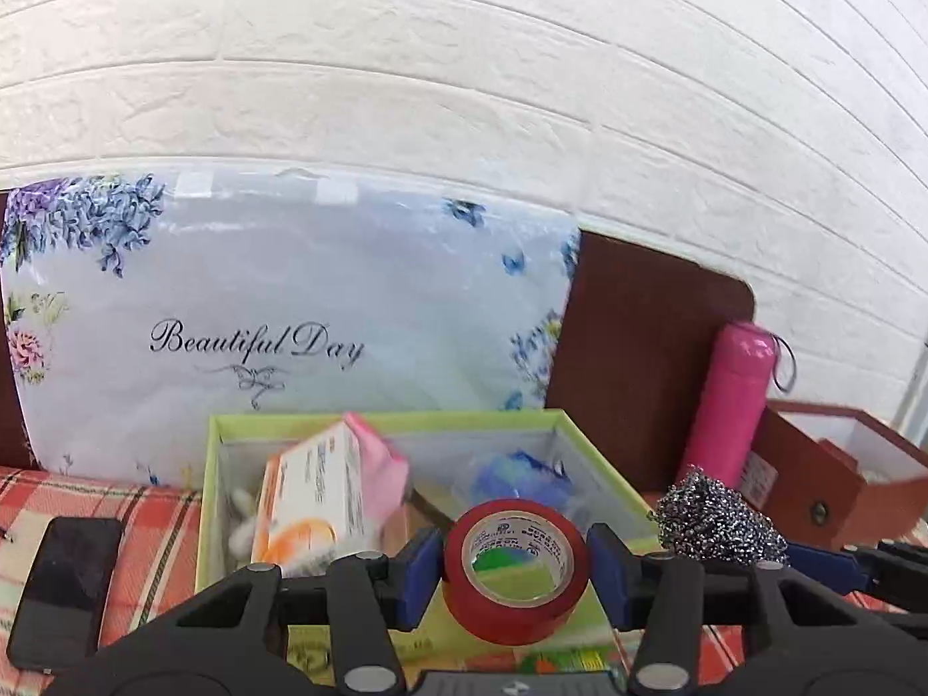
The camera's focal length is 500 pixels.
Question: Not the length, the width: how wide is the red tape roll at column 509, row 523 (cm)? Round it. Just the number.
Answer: 4

